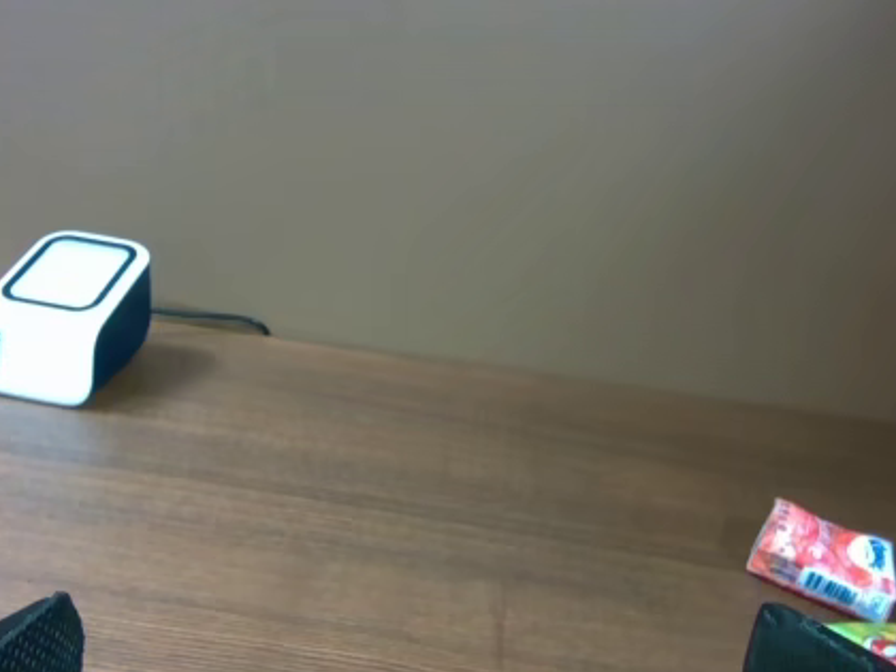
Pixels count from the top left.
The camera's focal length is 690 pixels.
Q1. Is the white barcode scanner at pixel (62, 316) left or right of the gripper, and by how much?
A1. 0.238 meters to the left

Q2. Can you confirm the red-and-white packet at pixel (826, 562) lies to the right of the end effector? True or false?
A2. true

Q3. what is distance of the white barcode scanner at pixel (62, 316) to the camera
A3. about 0.461 meters

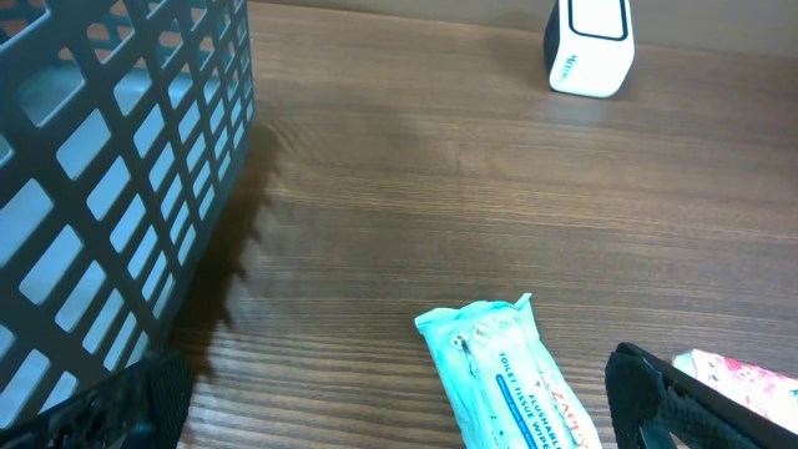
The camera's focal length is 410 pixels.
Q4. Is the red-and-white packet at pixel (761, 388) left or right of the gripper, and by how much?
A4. 0.228 meters to the right

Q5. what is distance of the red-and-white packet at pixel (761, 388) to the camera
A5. about 0.253 meters

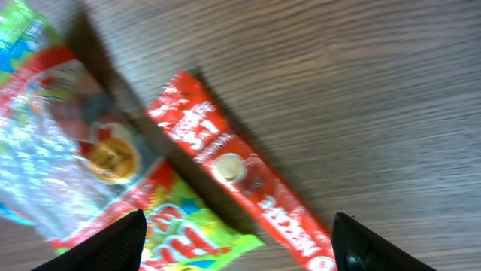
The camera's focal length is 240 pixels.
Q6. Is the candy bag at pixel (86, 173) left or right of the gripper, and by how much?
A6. 0.074 meters to the left

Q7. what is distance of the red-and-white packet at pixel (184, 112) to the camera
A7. about 0.130 meters

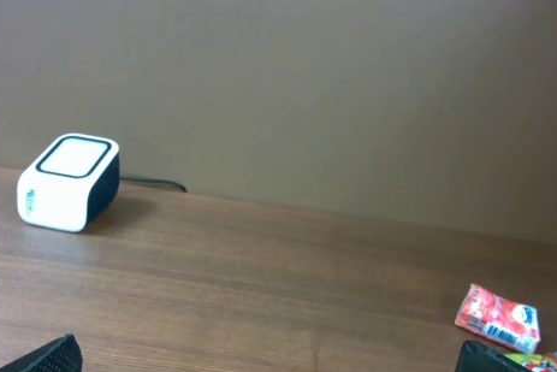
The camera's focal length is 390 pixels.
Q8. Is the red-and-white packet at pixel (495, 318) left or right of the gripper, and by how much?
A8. 0.232 meters to the right

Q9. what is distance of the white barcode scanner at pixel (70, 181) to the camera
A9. about 0.462 meters

